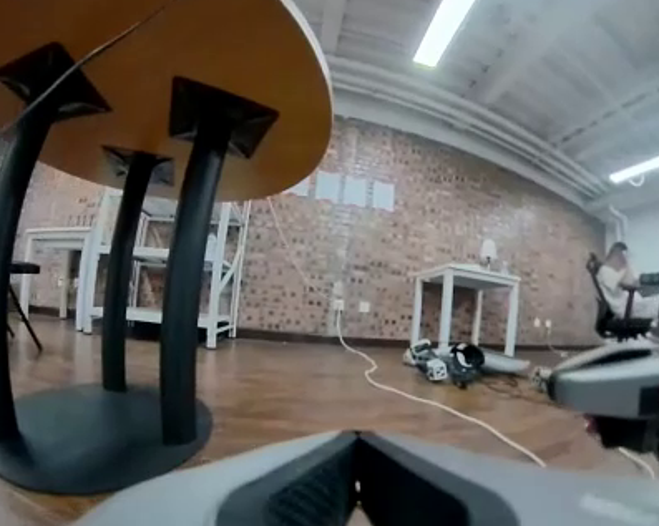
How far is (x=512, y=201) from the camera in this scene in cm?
249.8

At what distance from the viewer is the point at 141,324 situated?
1666 millimetres

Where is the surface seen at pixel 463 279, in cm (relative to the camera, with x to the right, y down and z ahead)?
(104.9, 10.3, 180.4)

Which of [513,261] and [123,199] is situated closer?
[123,199]

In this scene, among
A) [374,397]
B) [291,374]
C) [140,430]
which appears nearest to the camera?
[140,430]

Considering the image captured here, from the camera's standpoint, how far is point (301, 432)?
1.567ft

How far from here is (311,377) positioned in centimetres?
94.4

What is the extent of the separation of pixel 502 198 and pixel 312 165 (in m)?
2.717

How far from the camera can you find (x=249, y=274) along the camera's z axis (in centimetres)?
194.6

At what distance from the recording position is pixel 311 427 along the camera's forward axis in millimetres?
507

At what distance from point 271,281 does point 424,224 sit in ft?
4.767

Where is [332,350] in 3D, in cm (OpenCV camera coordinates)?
(2.1, 61.6, 167.1)

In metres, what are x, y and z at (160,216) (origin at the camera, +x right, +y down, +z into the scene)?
(-1.385, -0.426, 1.879)

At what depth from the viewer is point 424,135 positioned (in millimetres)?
2410

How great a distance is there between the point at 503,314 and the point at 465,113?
207.7cm

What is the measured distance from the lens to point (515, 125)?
2117 mm

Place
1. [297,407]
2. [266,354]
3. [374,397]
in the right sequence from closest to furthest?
[297,407], [374,397], [266,354]

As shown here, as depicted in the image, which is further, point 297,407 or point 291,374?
point 291,374

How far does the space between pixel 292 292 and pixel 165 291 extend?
1.569 metres

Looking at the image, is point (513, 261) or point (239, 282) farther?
point (513, 261)

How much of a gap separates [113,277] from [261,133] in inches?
21.66

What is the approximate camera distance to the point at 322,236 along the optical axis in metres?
2.084

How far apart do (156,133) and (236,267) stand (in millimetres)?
1446
